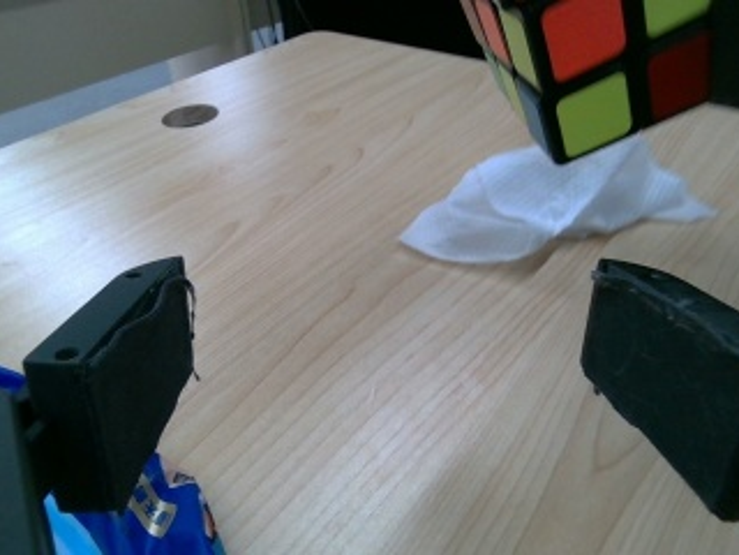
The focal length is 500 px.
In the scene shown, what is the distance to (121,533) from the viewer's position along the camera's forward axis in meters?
0.140

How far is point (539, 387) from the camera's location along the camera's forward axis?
0.678ft

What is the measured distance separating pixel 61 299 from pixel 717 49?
278mm

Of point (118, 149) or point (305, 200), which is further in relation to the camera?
point (118, 149)

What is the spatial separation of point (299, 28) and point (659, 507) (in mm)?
1424

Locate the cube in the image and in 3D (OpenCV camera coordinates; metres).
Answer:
[587,58], at (0.042, -0.042, 0.098)

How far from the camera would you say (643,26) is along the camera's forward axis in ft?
0.316

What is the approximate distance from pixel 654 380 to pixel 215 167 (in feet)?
1.069

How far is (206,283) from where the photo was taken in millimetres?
258

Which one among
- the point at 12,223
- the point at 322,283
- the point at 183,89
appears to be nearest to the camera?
the point at 322,283

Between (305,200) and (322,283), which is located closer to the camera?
(322,283)

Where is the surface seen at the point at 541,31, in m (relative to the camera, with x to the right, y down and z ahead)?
(0.032, -0.045, 0.094)

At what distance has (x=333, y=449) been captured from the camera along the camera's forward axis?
0.611ft

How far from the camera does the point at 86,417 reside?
0.064 m

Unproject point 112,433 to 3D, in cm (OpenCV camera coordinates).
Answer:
(-3.6, 2.2, 6.8)

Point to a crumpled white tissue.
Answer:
(553, 202)

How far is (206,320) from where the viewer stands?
0.237 metres

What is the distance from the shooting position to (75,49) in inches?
53.53

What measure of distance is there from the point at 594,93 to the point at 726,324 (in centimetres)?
5.2
